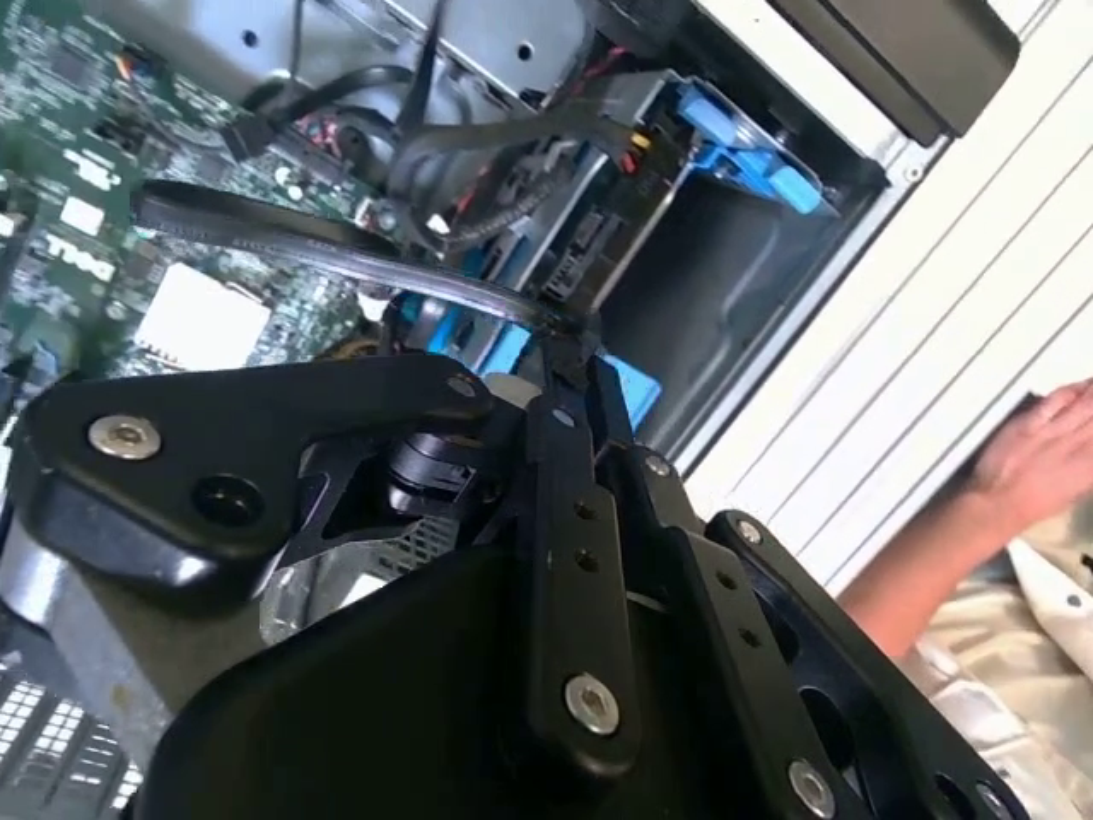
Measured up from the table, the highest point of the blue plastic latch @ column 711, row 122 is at 154 mm.
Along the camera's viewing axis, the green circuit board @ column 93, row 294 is 297 mm out.
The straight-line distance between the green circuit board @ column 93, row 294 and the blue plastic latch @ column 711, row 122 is 274 mm.
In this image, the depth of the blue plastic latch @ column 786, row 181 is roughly 186 mm.
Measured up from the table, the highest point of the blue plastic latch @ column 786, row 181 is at 157 mm.
